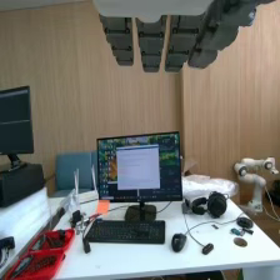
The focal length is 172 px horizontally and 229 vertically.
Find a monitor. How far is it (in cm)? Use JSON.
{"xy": [139, 168], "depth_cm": 109.9}
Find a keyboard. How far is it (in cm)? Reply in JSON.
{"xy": [125, 232], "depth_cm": 95.7}
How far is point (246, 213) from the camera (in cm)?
245.4
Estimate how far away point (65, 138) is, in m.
2.755
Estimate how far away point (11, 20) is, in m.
2.661
